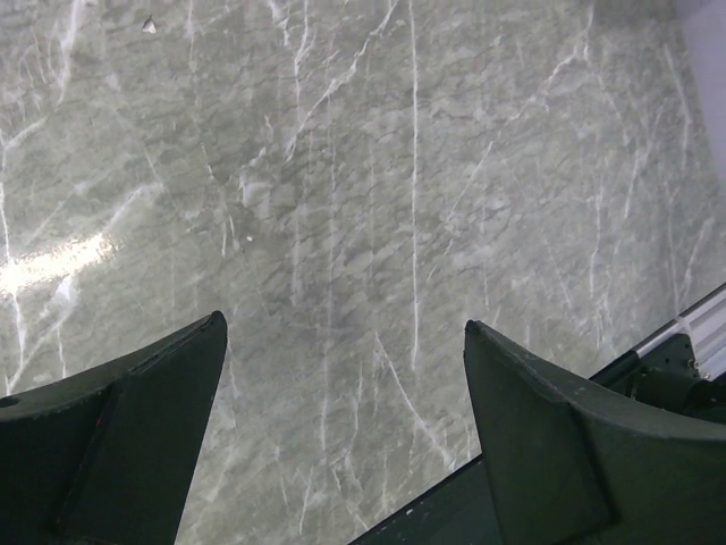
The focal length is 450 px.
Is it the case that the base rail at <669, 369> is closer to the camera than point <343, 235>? no
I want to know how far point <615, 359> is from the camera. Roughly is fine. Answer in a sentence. In this image, the depth of point <615, 359> is roughly 482 millimetres.
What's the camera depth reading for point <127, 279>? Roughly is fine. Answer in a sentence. The distance between the lens and point <127, 279> is 294 millimetres.
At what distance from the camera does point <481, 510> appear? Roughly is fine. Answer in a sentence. The z-distance from the camera to point <481, 510> is 401 millimetres.
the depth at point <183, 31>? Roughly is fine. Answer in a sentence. Along the camera's viewing axis, point <183, 31> is 311 millimetres out.
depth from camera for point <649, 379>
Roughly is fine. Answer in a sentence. The camera is separated from point <649, 379> by 468 millimetres.
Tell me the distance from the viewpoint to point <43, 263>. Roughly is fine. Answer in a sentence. In camera coordinates, point <43, 263> has a depth of 275 millimetres.
